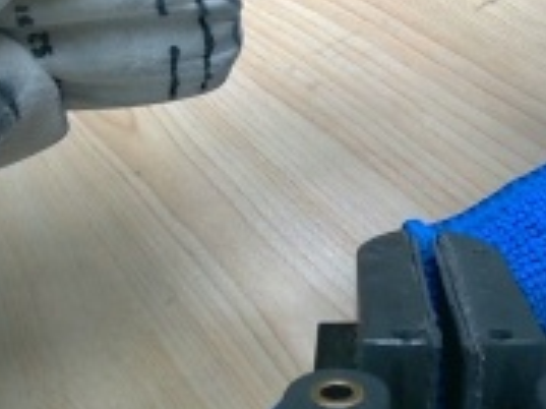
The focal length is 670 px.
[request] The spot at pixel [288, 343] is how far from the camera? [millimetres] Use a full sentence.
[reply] In camera coordinates, the spot at pixel [288, 343] has a depth of 197 millimetres.
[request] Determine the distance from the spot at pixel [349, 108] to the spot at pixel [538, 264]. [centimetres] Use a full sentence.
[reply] As the crow flies, the spot at pixel [349, 108] to the spot at pixel [538, 264] is 16.7 centimetres.
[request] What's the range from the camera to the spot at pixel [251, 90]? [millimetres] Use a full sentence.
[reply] In camera coordinates, the spot at pixel [251, 90] has a depth of 290 millimetres.
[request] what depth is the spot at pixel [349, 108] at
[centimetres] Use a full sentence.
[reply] Relative to the camera, the spot at pixel [349, 108] sits at a depth of 27.1 centimetres.
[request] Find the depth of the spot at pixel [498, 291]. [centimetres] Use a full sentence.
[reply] Relative to the camera, the spot at pixel [498, 291] sits at a depth of 8.2 centimetres.
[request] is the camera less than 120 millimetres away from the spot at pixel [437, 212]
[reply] no
